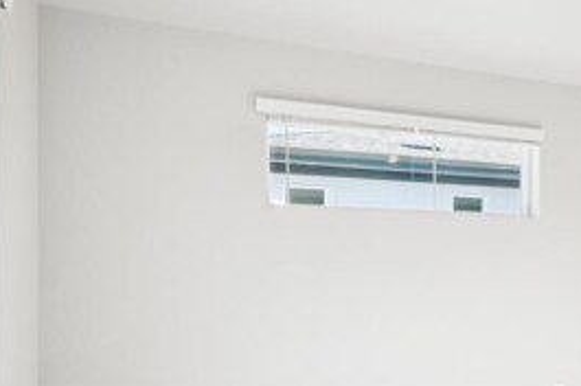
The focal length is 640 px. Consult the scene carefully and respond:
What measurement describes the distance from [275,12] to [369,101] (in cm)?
80

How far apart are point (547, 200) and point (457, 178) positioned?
2.22ft

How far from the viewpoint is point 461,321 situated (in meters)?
3.88

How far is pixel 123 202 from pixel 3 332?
49.1 inches

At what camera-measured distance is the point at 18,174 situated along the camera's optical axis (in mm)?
2803

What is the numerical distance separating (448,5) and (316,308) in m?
1.76

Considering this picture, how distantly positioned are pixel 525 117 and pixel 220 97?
1.96 meters

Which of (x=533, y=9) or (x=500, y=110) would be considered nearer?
(x=533, y=9)

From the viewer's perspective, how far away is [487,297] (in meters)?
3.94

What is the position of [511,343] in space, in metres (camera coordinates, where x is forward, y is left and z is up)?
(3.95, -1.45, -0.98)

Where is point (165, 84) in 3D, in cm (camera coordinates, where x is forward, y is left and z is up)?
(363, 60, 54)

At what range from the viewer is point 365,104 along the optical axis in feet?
12.7

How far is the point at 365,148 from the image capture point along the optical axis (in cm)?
390

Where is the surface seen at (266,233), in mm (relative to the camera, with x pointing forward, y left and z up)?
(3655, 110, -234)

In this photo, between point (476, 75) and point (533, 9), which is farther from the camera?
point (476, 75)

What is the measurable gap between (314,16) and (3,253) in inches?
72.0

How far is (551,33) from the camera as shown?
3.39 meters

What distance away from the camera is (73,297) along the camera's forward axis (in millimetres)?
3410

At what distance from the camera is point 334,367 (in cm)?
365

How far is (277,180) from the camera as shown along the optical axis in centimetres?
374

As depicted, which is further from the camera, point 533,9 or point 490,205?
point 490,205
